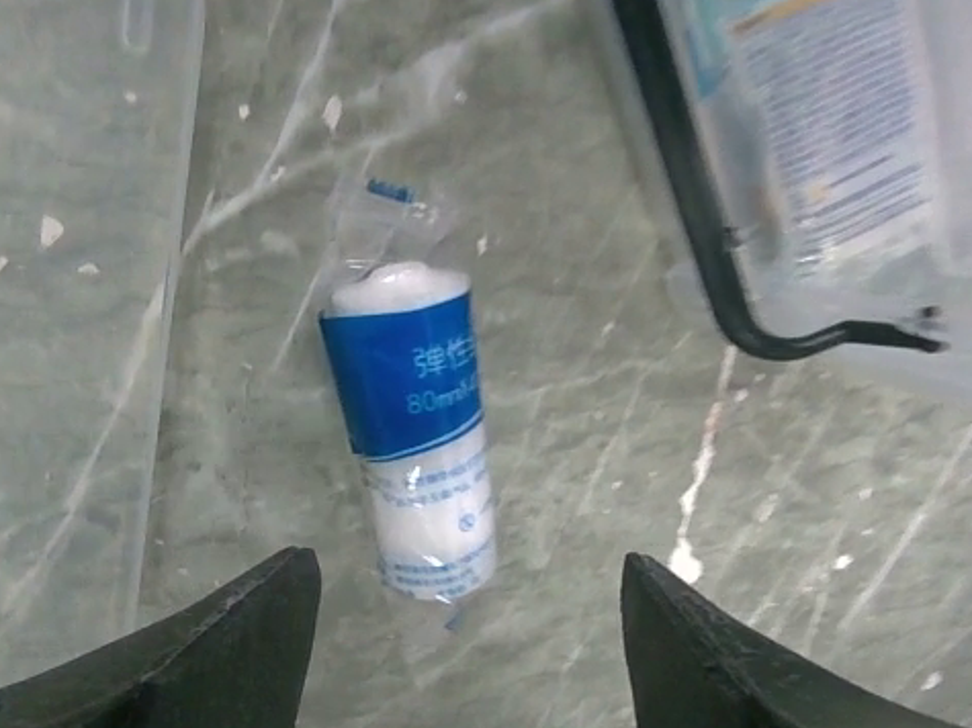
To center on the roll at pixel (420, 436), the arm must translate left.
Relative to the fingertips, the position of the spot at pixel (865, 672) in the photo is lower.
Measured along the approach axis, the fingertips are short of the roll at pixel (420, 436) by 0.044 metres.
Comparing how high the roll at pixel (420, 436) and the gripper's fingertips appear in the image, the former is higher.
